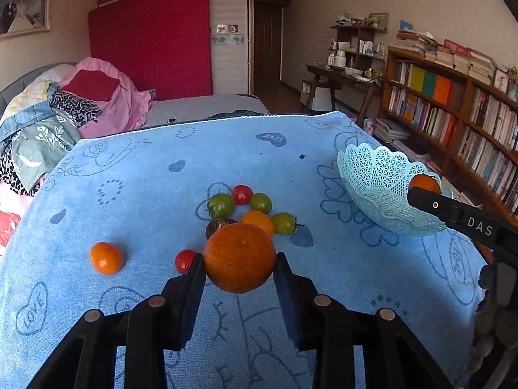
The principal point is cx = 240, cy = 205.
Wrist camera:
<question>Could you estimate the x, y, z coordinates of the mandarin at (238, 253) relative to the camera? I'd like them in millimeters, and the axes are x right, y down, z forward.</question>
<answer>(0, 23, 101)</answer>
